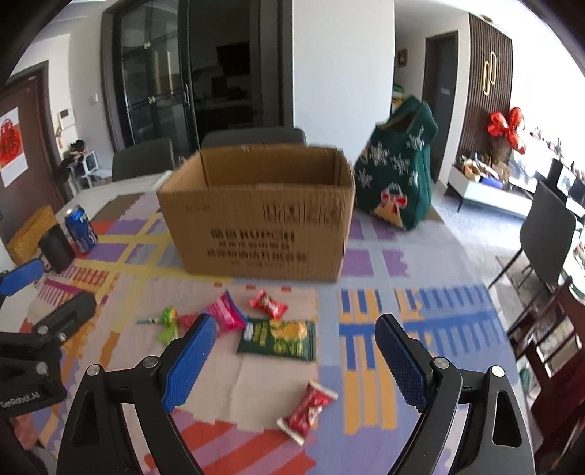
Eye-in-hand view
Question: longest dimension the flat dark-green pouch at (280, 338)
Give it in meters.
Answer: The actual length of the flat dark-green pouch at (280, 338) is close to 0.085 meters.

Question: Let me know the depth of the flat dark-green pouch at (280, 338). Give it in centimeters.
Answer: The flat dark-green pouch at (280, 338) sits 24.3 centimeters from the camera.

